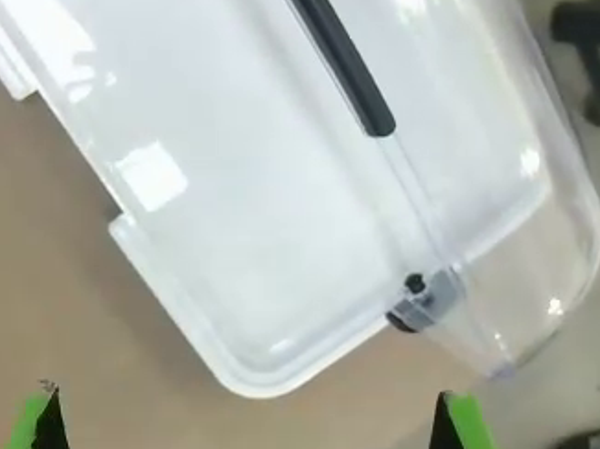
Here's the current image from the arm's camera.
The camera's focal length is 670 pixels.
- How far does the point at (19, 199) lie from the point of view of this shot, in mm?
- ~423 millimeters
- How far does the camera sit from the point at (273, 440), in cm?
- ~52.7 centimeters
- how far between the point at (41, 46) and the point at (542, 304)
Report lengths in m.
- ~0.342 meters
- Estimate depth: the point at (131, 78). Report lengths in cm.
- ~42.0 centimeters
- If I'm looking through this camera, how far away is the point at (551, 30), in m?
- ~1.582 meters
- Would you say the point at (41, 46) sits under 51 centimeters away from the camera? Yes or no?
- Yes
